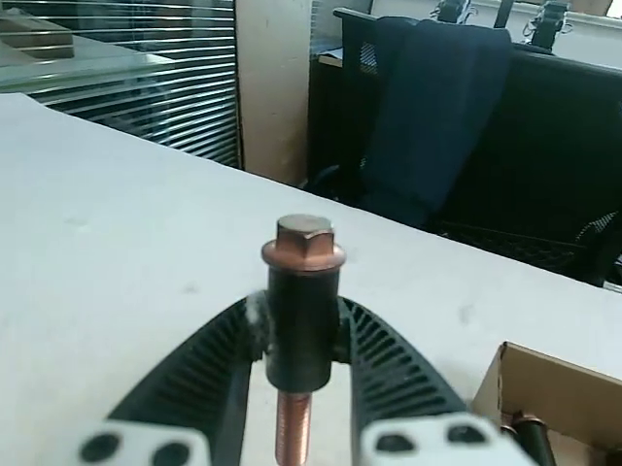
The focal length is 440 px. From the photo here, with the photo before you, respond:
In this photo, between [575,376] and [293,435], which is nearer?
[293,435]

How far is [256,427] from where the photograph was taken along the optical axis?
0.809 ft

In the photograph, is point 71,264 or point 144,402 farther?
point 71,264

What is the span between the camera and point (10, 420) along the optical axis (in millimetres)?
220

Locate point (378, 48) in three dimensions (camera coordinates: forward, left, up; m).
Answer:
(0.575, -0.077, 0.243)

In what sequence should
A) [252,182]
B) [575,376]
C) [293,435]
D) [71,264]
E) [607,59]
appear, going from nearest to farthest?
[293,435] < [575,376] < [71,264] < [252,182] < [607,59]

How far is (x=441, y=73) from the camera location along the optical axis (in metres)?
0.515

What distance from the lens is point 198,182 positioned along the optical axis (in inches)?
19.30

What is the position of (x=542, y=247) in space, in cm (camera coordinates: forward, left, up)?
(74.0, -37.6, -2.4)

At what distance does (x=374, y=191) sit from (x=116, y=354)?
0.408 metres

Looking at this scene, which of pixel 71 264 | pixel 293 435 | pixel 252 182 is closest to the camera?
pixel 293 435

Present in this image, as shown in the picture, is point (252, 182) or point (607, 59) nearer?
point (252, 182)

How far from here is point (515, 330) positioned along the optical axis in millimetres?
360

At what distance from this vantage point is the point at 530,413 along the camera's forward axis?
27.4 cm

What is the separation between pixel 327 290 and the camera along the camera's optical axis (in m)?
0.114

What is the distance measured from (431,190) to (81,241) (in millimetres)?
404

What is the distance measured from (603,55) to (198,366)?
2.777 m

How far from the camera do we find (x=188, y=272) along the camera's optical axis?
345 millimetres

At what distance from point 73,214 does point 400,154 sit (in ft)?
1.234

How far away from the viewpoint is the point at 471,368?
312 millimetres

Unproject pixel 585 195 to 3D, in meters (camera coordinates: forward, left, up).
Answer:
(0.646, -0.391, 0.055)

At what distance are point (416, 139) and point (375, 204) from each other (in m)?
0.105

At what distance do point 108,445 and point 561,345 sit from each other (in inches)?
14.35
